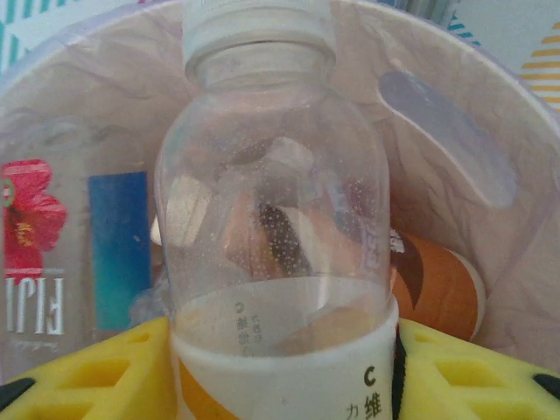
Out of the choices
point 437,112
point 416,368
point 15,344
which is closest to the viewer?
point 416,368

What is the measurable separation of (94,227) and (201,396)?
0.119 meters

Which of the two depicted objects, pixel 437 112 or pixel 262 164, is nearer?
pixel 262 164

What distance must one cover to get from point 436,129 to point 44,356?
0.216 metres

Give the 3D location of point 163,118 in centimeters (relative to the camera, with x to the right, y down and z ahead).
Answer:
(-6.9, -5.7, 21.0)

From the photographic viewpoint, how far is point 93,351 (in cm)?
7.4

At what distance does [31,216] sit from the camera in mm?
146

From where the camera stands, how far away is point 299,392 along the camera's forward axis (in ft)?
0.213

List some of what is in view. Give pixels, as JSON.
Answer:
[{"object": "clear white-capped plastic bottle", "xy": [276, 201]}]

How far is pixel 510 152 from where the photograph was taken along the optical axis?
150 millimetres

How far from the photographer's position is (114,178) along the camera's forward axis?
16.9 cm

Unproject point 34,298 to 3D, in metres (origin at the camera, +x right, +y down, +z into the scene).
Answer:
(-0.103, 0.037, 0.145)

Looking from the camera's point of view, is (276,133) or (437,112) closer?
(276,133)

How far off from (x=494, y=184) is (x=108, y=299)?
0.194m

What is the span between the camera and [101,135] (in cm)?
17.9

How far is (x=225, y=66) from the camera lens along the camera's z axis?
3.28 inches

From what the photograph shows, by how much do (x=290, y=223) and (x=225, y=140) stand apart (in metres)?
0.025

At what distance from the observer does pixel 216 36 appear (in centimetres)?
8.0
